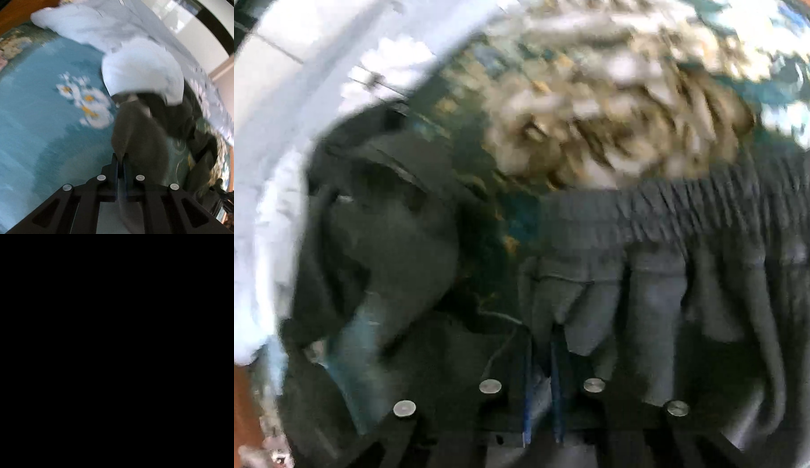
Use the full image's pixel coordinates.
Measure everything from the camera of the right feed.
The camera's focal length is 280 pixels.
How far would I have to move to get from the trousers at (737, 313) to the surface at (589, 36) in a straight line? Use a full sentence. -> The segment joining the trousers at (737, 313) and the surface at (589, 36) has a length of 0.281 meters.
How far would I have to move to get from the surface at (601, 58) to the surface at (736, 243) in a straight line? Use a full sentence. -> The segment joining the surface at (601, 58) and the surface at (736, 243) has a length of 0.197 meters.
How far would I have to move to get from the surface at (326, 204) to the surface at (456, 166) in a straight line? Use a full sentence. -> The segment joining the surface at (326, 204) and the surface at (456, 166) has a length of 0.175 meters.
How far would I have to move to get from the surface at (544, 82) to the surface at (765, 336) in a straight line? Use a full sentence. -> The segment joining the surface at (544, 82) and the surface at (765, 336) has a length of 0.262 meters.
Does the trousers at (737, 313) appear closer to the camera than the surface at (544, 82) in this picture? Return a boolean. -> True
